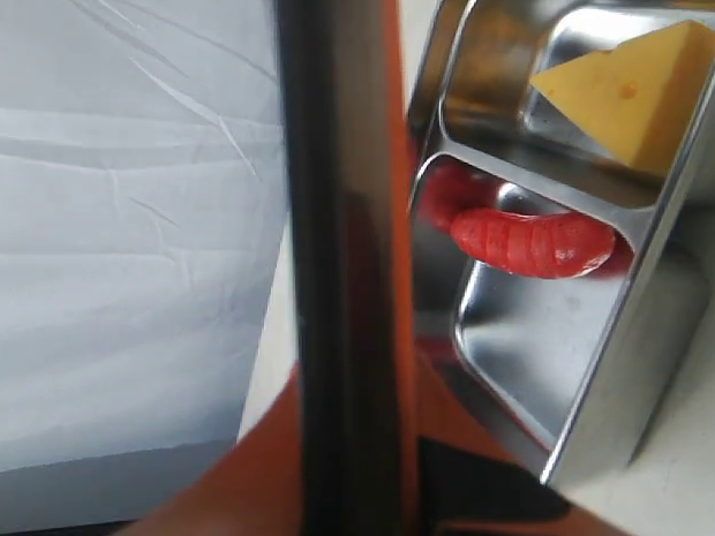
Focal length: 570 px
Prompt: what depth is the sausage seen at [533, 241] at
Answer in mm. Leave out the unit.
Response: 248

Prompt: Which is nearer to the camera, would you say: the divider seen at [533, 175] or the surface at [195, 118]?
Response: divider seen at [533, 175]

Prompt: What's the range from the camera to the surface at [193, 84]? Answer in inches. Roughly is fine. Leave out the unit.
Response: 23

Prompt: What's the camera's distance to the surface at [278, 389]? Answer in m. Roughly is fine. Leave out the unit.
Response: 0.61

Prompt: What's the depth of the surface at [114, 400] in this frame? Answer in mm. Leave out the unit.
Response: 714

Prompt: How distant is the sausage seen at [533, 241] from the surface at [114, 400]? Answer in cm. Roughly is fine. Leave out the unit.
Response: 62

